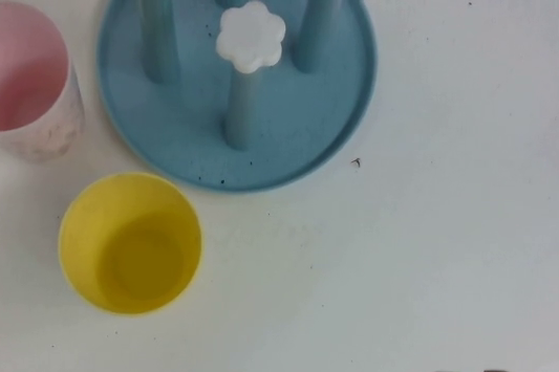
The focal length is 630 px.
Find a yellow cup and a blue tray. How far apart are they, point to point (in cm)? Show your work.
Yellow cup: pixel (130, 231), depth ≈ 42.5 cm
Blue tray: pixel (170, 123), depth ≈ 44.8 cm
Gap in the image plane ≈ 8.1 cm
Depth gap = 44.8 − 42.5 = 2.3 cm
Distance = √(gap in the image plane² + depth gap²) = √(8.1² + 2.3²) = 8.4 cm
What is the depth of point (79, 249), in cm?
38.1
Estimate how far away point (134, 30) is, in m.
0.46
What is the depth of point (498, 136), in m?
0.45
